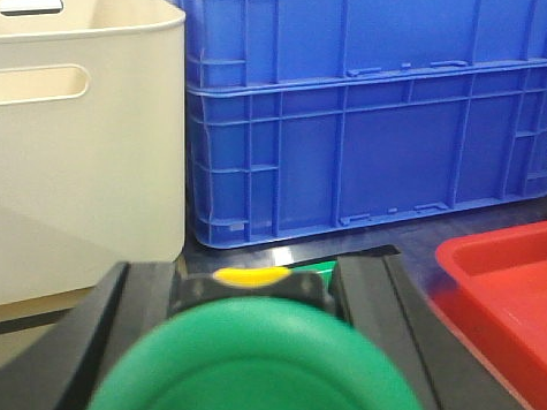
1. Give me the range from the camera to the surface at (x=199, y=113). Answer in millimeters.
489 mm
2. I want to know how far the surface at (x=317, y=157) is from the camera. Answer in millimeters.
539 mm
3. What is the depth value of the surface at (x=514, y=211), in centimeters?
63.1 cm
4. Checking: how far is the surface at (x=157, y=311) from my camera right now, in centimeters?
9.7 cm
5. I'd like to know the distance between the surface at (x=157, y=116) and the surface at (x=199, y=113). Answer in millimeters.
56 mm
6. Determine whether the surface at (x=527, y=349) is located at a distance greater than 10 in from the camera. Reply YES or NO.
YES
